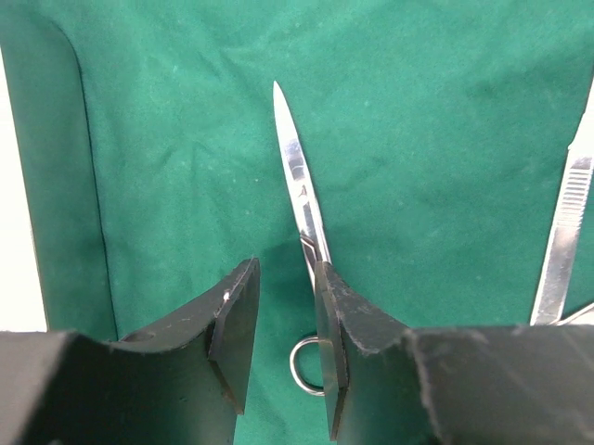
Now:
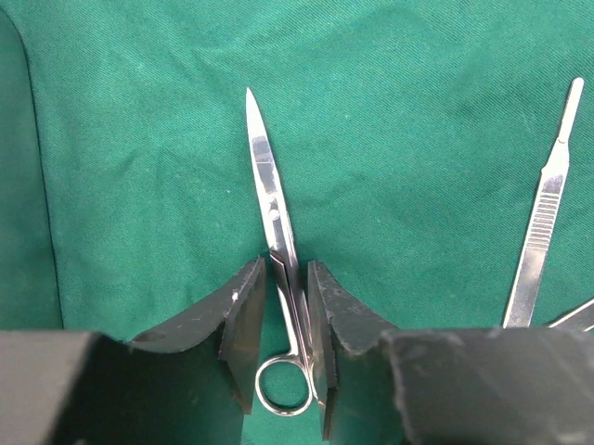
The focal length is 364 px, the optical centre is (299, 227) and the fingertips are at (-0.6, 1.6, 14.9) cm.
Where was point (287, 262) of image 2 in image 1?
[316, 246]
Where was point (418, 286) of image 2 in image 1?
[442, 267]
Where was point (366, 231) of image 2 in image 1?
[388, 214]
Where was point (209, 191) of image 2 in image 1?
[239, 181]
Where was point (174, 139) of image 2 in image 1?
[206, 133]
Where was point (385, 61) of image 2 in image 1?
[402, 47]
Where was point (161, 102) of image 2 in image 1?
[193, 100]
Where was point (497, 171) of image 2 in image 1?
[520, 149]
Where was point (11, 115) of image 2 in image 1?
[65, 119]
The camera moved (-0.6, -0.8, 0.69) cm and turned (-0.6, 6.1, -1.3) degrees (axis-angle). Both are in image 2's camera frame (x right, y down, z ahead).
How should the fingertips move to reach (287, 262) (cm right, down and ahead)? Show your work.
In image 1: (316, 246)
Lens distortion: small
Corrected for the turn = (316, 246) rotated by (0.6, -6.1, 1.3) degrees = (277, 242)
Disparity in y = 242 - 262 = -20 px
Pixels from centre = 242 - 227 = 15 px
Depth = (focal length · move down - pixels from centre · move ahead) / disparity = (364 · (-0.8) - 15 · 0.69) / (-20) = (-291.2 - 10.35) / (-20) = -301.55 / (-20) = 15.1 cm
Right of the camera = (x - centre x) · depth / focal length = (287 - 299) · 15.1 / 364 = -0.5 cm
Down from the camera = (y - centre y) · depth / focal length = (262 - 227) · 15.1 / 364 = 1.5 cm
From the fingertips = (right, down, depth) - fingertips = (-0.5, 1.5, 15.1) - (-0.6, 1.6, 14.9) = (0.1, -0.1, 0.2) cm
Would the fingertips close on that exact spot? yes
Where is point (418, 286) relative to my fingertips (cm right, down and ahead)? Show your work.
In image 1: (442, 267)
Lens distortion: small
Corrected for the turn = (442, 267) rotated by (0.6, -6.1, 1.3) degrees = (398, 265)
Disparity in y = 265 - 286 = -21 px
Pixels from centre = 265 - 227 = 38 px
Depth = (focal length · move down - pixels from centre · move ahead) / disparity = (364 · (-0.8) - 38 · 0.69) / (-21) = (-291.2 - 26.22) / (-21) = -317.42 / (-21) = 15.1 cm
Right of the camera = (x - centre x) · depth / focal length = (418 - 299) · 15.1 / 364 = 4.9 cm
Down from the camera = (y - centre y) · depth / focal length = (286 - 227) · 15.1 / 364 = 2.4 cm
From the fingertips = (right, down, depth) - fingertips = (4.9, 2.4, 15.1) - (-0.6, 1.6, 14.9) = (5.5, 0.8, 0.2) cm
Would the fingertips close on that exact spot? no
